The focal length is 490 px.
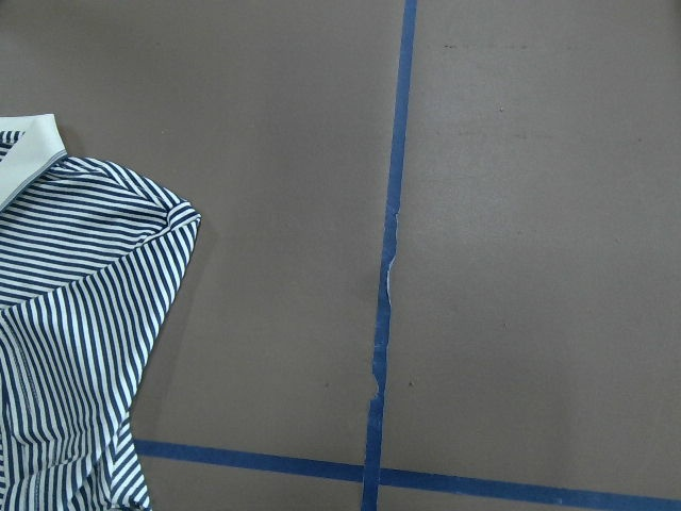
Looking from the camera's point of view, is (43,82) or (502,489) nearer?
(502,489)

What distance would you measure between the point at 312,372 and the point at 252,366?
0.04 meters

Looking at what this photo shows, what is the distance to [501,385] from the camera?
31.7 cm

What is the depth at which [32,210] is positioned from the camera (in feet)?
1.28

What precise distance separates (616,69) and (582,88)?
0.03 meters

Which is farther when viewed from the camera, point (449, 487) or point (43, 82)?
point (43, 82)

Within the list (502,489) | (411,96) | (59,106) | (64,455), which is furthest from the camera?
(59,106)

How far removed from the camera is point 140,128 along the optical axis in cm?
40.6

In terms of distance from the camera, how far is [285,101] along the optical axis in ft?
1.30

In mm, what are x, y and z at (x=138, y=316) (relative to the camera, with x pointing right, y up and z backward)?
(-144, -44, -348)

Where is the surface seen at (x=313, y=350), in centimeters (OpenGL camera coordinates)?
(-1.9, -6.6, -33.6)

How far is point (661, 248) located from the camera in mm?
332

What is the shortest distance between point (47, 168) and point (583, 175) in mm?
405

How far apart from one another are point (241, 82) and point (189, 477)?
0.988 feet

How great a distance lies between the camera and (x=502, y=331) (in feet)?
1.07

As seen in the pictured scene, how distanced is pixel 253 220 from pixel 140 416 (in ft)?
0.52

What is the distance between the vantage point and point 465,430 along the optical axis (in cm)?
31.1

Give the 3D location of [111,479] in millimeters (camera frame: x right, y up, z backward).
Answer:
(-146, -143, -311)

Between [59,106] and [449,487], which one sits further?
[59,106]

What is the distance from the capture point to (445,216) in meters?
0.35

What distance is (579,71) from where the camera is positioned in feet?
1.24

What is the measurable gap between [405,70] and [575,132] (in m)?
0.14

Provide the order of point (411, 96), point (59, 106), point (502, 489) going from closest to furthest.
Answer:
point (502, 489) < point (411, 96) < point (59, 106)
